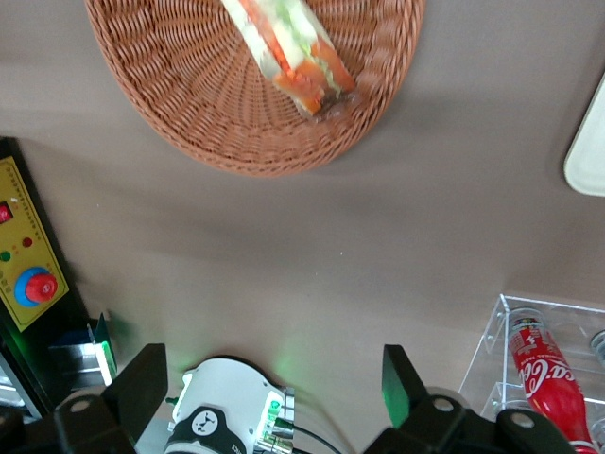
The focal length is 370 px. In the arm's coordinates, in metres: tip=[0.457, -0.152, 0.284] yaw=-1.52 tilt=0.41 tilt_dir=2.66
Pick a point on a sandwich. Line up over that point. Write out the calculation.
Sandwich: at (293, 52)
Going straight down, the gripper lands at: (347, 155)
Error right in the image ≈ -0.028 m
Error up in the image ≈ 0.110 m
Image right, in the arm's axes = (cos(yaw), sin(yaw)) = (cos(-1.52), sin(-1.52)) = (0.051, -0.999)
Image up, in the arm's axes = (-sin(yaw), cos(yaw)) = (0.999, 0.051)
Move = error right × image right + error up × image up = -0.028 × (0.051, -0.999) + 0.110 × (0.999, 0.051) = (0.108, 0.034) m
New position = tip + move = (0.457, -0.152) + (0.108, 0.034) = (0.565, -0.118) m
Distance to move = √(0.108² + 0.034²) = 0.113 m
Lined up before moving (within 0.02 m)? 0.113 ≥ 0.02, so no
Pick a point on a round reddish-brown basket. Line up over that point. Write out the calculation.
Round reddish-brown basket: at (189, 85)
Going straight down, the gripper lands at: (347, 155)
Error right in the image ≈ -0.172 m
Error up in the image ≈ 0.071 m
Image right, in the arm's axes = (cos(yaw), sin(yaw)) = (cos(-1.52), sin(-1.52)) = (0.051, -0.999)
Image up, in the arm's axes = (-sin(yaw), cos(yaw)) = (0.999, 0.051)
Move = error right × image right + error up × image up = -0.172 × (0.051, -0.999) + 0.071 × (0.999, 0.051) = (0.062, 0.175) m
New position = tip + move = (0.457, -0.152) + (0.062, 0.175) = (0.519, 0.023) m
Distance to move = √(0.062² + 0.175²) = 0.186 m
Lined up before moving (within 0.02 m)? 0.186 ≥ 0.02, so no
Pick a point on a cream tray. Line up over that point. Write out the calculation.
Cream tray: at (588, 151)
Going straight down, the gripper lands at: (347, 155)
Error right in the image ≈ 0.232 m
Error up in the image ≈ 0.019 m
Image right, in the arm's axes = (cos(yaw), sin(yaw)) = (cos(-1.52), sin(-1.52)) = (0.051, -0.999)
Image up, in the arm's axes = (-sin(yaw), cos(yaw)) = (0.999, 0.051)
Move = error right × image right + error up × image up = 0.232 × (0.051, -0.999) + 0.019 × (0.999, 0.051) = (0.031, -0.231) m
New position = tip + move = (0.457, -0.152) + (0.031, -0.231) = (0.488, -0.383) m
Distance to move = √(0.031² + (-0.231)²) = 0.233 m
Lined up before moving (within 0.02 m)? 0.233 ≥ 0.02, so no
